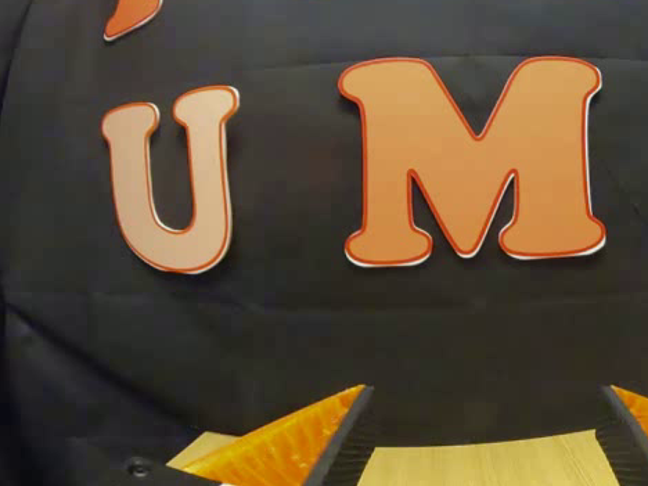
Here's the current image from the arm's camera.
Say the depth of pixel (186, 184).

715 millimetres

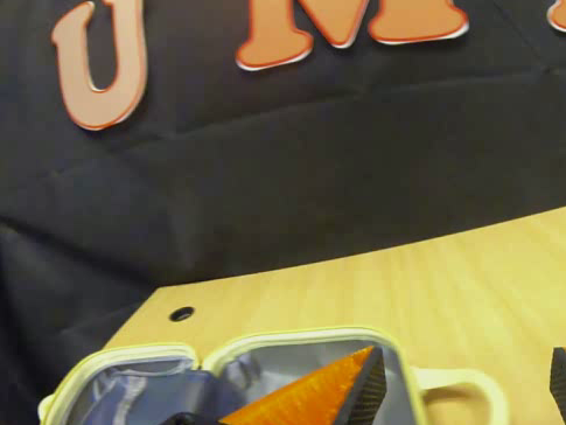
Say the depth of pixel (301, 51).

532 millimetres

